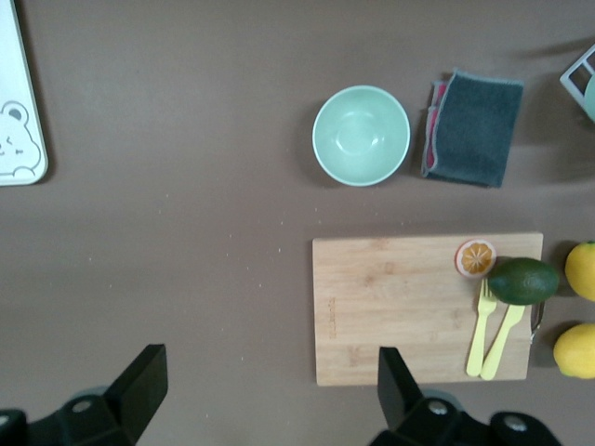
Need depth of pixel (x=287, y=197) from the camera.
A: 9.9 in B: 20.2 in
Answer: B: 20.2 in
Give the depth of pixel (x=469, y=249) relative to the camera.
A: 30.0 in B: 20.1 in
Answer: B: 20.1 in
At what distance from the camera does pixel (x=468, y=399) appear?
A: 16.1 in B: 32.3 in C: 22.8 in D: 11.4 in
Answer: C: 22.8 in
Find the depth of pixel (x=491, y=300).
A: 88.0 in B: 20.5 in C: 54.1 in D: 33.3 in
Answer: B: 20.5 in
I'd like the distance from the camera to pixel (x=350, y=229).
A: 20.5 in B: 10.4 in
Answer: A: 20.5 in
